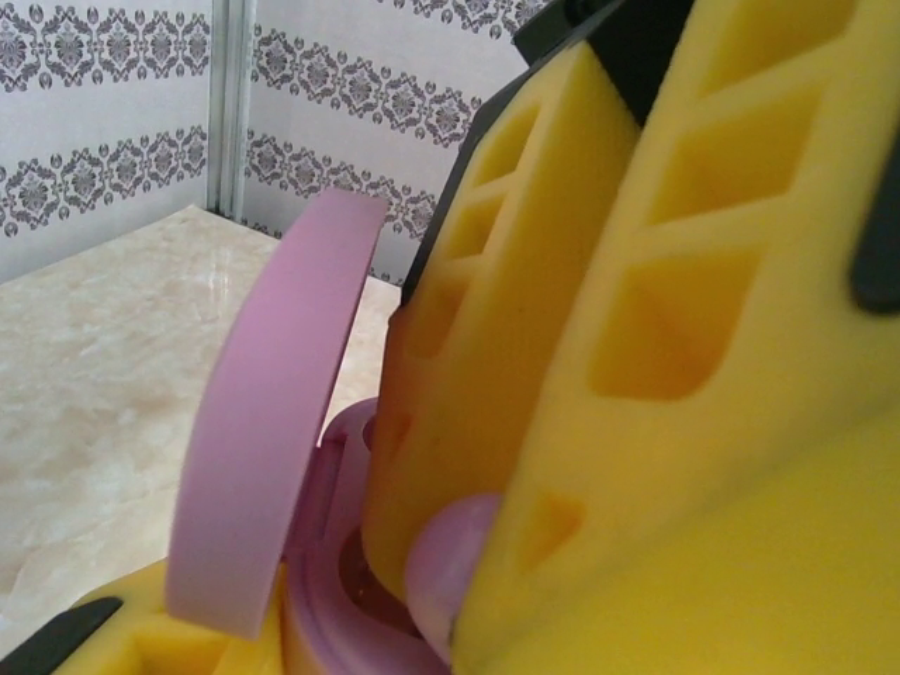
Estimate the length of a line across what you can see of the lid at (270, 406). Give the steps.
Real size: about 1.2 cm
Endpoints: (206, 386), (322, 422)
Size in the image = sqrt((322 - 206)^2 + (422 - 386)^2) = 121 px
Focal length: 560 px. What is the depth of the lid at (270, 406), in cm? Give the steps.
Distance from the camera = focal length * real size / size in the image = 560 * 1.2 / 121 = 5.6 cm
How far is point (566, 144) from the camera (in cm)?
6.4
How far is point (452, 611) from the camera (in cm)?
4.2
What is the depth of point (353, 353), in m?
0.58
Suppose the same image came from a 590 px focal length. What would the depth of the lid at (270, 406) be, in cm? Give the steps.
Distance from the camera = focal length * real size / size in the image = 590 * 1.2 / 121 = 5.9 cm
